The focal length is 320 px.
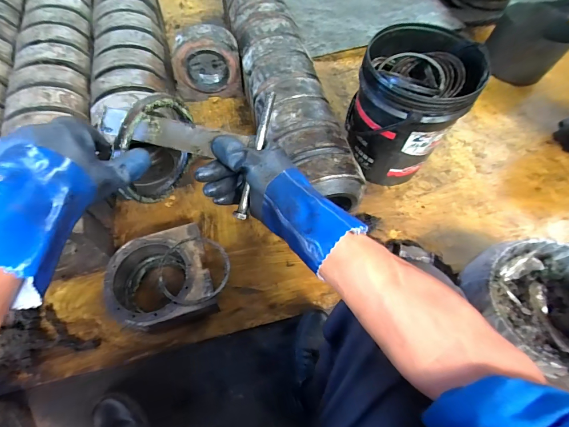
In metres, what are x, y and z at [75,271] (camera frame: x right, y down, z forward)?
(-0.564, 0.157, 0.859)

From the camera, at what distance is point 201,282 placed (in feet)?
2.530

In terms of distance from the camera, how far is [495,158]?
1222mm

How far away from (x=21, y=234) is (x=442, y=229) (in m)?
1.063

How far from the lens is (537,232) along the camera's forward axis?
1.034m

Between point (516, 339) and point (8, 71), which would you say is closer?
point (516, 339)

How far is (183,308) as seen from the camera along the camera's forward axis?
73.4 cm

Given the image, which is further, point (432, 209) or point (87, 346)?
point (432, 209)

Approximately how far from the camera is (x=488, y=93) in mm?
1450

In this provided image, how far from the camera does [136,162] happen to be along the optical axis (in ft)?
1.158

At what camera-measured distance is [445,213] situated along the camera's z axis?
1063 mm

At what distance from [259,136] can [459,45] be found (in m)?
0.801

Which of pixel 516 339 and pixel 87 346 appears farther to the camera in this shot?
pixel 87 346

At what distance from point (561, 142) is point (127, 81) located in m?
1.681

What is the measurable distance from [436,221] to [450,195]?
0.120 metres

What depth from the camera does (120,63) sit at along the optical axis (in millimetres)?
983

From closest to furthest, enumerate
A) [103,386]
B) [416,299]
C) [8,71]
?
[416,299], [103,386], [8,71]

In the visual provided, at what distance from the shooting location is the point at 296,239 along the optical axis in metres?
0.331

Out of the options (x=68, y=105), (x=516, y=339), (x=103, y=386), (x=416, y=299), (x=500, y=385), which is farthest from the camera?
(x=68, y=105)

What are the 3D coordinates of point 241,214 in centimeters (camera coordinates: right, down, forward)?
(-5.2, 0.1, 38.0)

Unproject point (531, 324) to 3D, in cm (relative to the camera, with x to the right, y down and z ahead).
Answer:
(60.2, 27.1, 77.6)

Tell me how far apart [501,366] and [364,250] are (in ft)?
0.477

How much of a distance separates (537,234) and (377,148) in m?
0.618
